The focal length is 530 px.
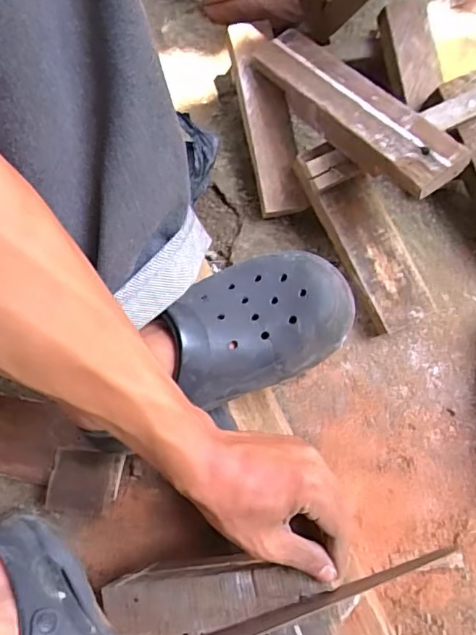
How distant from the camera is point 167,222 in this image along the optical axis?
357 mm

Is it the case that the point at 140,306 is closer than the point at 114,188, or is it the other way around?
the point at 114,188

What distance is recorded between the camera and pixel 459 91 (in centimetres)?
58.8

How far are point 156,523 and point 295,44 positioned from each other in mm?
549

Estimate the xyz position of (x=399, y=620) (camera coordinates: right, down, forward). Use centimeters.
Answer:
(16.5, 31.0, 54.4)

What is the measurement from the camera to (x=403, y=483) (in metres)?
0.574

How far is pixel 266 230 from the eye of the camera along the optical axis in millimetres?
653

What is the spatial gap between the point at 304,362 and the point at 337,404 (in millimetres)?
153

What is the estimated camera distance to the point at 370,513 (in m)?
0.566

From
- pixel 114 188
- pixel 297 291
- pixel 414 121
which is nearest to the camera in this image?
pixel 114 188

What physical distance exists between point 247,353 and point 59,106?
0.242 meters

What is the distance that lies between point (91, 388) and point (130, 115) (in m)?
0.145

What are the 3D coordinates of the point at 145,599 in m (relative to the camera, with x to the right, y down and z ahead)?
(-0.078, 0.236, 0.445)

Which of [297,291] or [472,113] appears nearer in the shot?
[297,291]

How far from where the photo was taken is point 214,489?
13.39 inches

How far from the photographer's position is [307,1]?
0.668 meters

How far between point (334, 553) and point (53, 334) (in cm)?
24.0

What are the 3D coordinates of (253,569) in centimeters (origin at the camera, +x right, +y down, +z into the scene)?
(1.2, 19.1, 40.3)

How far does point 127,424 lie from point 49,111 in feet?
0.555

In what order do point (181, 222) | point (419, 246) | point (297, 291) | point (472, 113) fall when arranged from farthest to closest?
point (419, 246)
point (472, 113)
point (297, 291)
point (181, 222)

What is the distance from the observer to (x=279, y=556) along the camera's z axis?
13.68 inches

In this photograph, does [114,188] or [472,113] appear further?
[472,113]

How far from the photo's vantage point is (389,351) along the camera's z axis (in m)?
0.613
